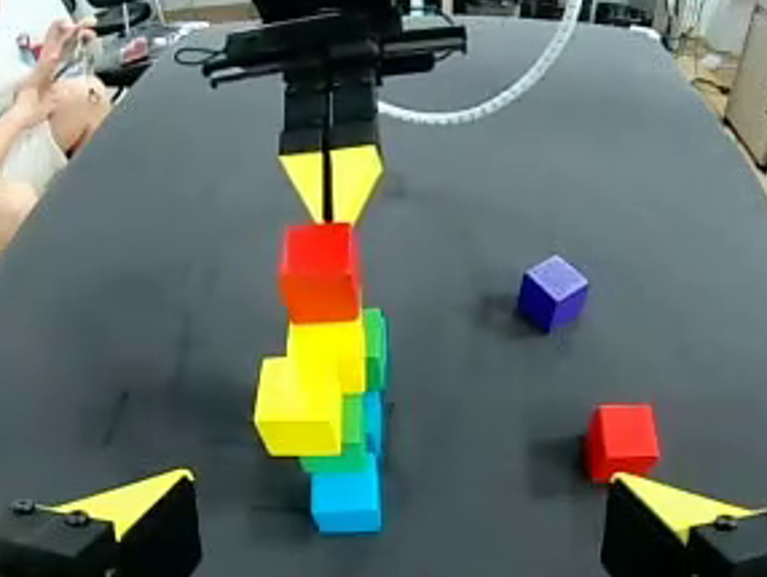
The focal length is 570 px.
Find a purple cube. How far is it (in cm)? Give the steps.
Location: (553, 291)
Edges: (528, 318), (575, 270)
Size in the image = sqrt((575 - 528)^2 + (318 - 270)^2) = 67 px
Actual size: about 4.2 cm
Depth = focal length * actual size / size in the image = 570 * 4.2 / 67 = 35.7 cm
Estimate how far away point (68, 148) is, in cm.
116.1
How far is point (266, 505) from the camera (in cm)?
27.0
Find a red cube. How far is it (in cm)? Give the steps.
Location: (315, 264)
Edges: (315, 223), (322, 319)
Size in the image = sqrt((322 - 315)^2 + (319 - 223)^2) = 96 px
Actual size: about 4.1 cm
Depth = focal length * actual size / size in the image = 570 * 4.1 / 96 = 24.3 cm
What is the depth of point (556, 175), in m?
0.46
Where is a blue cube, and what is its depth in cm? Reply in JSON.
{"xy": [347, 497], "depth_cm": 24.3}
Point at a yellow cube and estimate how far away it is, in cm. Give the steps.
Location: (299, 411)
Edges: (256, 407), (341, 407)
Size in the image = 341 - 256 = 85 px
Actual size: about 3.4 cm
Depth = focal length * actual size / size in the image = 570 * 3.4 / 85 = 22.8 cm
